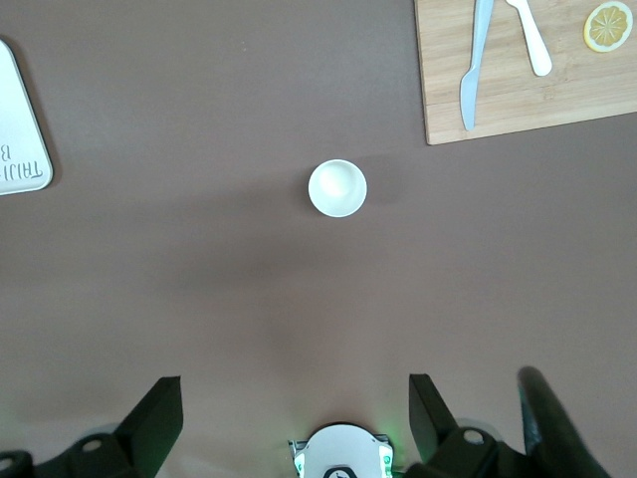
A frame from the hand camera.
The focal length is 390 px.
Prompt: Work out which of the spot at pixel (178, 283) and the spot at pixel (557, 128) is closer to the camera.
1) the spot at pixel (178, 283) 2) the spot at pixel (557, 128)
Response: 2) the spot at pixel (557, 128)

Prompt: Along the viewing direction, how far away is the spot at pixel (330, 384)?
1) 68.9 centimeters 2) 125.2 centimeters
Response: 1) 68.9 centimeters

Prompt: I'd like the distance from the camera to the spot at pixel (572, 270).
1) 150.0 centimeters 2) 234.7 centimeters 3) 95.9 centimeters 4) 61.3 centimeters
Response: 4) 61.3 centimeters

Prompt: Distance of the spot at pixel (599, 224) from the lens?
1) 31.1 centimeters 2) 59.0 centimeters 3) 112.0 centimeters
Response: 2) 59.0 centimeters

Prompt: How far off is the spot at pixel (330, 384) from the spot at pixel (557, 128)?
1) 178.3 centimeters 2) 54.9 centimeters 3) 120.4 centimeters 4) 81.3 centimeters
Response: 2) 54.9 centimeters

